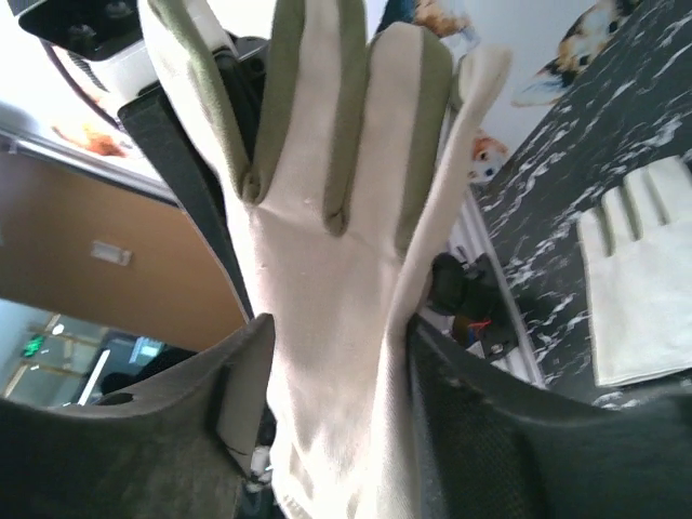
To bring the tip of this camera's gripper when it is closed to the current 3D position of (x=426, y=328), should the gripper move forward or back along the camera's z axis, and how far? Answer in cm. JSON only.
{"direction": "back", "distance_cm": 2.7}

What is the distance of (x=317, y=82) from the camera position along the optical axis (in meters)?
0.14

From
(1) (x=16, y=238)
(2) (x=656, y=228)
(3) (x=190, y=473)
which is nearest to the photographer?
(3) (x=190, y=473)

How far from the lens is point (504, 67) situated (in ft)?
0.37

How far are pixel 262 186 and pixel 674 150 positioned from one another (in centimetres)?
55.6

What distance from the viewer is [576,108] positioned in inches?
26.76

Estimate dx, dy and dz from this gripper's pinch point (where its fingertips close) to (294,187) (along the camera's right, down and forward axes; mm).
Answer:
(-16, -47, 1)

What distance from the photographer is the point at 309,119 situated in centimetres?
14.4

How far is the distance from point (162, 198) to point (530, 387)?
3.218 ft

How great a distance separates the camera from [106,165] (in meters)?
0.88

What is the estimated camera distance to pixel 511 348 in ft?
2.08

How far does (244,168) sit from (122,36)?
80mm

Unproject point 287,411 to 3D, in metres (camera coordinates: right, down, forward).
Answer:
(-0.024, 0.058, 0.167)

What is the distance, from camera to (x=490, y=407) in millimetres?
68

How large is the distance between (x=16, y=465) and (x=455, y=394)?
2.64 inches

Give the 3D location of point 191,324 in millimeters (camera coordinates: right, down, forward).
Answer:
(-456, 179, 1246)

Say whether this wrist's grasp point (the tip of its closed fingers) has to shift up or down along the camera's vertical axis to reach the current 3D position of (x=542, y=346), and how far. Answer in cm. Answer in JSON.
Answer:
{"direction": "down", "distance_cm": 9.4}

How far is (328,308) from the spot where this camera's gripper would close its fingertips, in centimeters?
0.6

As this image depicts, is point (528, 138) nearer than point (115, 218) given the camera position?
Yes

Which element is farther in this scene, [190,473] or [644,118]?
[644,118]

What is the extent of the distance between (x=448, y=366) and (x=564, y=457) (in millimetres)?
46

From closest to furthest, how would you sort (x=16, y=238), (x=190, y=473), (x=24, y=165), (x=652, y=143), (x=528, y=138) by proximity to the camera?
(x=190, y=473) < (x=652, y=143) < (x=528, y=138) < (x=24, y=165) < (x=16, y=238)

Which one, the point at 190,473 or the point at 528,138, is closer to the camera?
the point at 190,473

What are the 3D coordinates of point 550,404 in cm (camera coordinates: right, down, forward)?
(3.3, 2.3, 6.8)

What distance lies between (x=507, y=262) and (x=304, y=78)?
0.64m

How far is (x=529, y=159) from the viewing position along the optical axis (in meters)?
0.75

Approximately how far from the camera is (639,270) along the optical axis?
18.79 inches
